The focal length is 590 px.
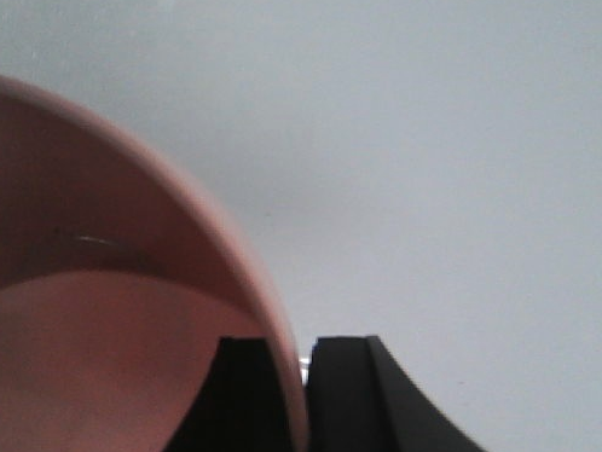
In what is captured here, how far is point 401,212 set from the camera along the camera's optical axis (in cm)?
25.6

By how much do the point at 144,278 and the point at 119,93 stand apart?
0.103 metres

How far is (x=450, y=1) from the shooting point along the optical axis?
0.263 meters

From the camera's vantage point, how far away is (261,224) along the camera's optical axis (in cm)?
24.7

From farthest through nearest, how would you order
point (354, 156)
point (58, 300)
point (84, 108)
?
point (354, 156), point (84, 108), point (58, 300)

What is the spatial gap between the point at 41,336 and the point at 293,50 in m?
0.153

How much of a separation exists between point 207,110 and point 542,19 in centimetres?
15.5

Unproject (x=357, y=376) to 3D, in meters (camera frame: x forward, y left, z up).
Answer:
(0.100, -0.009, -0.025)

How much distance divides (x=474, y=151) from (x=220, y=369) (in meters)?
0.194

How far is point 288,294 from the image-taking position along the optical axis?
24.7 centimetres

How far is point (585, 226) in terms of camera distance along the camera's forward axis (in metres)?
0.269

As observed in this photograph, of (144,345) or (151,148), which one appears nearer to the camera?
(144,345)

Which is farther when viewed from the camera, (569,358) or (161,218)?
(569,358)

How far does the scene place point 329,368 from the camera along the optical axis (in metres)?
0.102

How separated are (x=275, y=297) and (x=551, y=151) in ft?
0.457

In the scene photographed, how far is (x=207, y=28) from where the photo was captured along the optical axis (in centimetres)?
24.7

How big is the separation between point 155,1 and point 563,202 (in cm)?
19.6

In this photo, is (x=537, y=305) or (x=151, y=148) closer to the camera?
(x=151, y=148)

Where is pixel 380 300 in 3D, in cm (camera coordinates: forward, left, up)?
(25.3, -3.4, -3.2)

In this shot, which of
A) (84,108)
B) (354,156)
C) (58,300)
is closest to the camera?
(58,300)

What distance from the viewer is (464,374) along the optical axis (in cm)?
25.8

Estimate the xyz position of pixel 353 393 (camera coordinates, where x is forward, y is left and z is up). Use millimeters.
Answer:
(96, -8, -27)

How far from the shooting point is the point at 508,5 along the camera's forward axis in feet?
0.875
